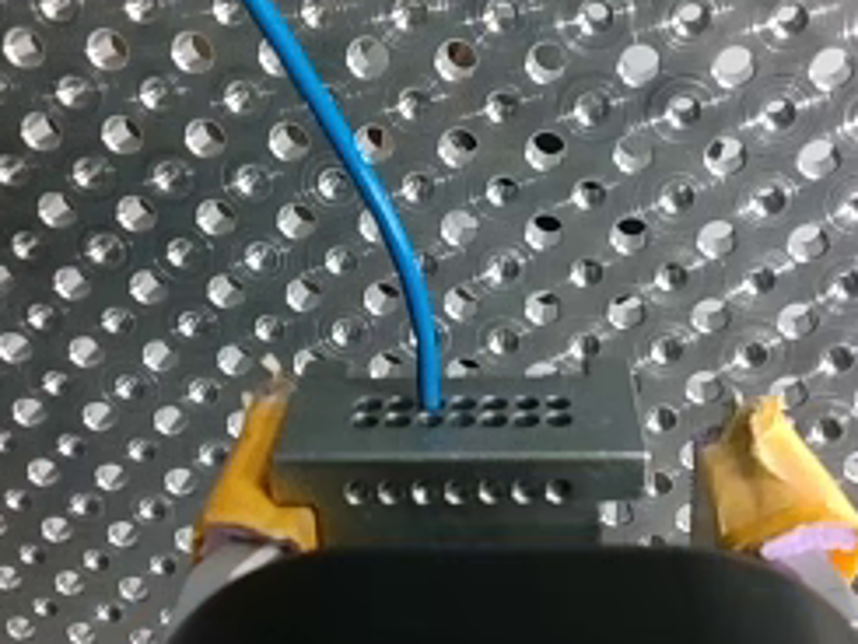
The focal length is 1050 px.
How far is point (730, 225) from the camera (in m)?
0.242
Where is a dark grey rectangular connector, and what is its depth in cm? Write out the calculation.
Position in the image: (488, 474)
Opposite edges: (274, 455), (646, 455)
Apparent size = 646 - 274 = 372 px
True size ≈ 4.2 cm
Distance = focal length × true size / apparent size = 1050 × 4.2 / 372 = 11.9 cm
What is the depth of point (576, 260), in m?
0.251
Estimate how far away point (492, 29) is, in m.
0.229
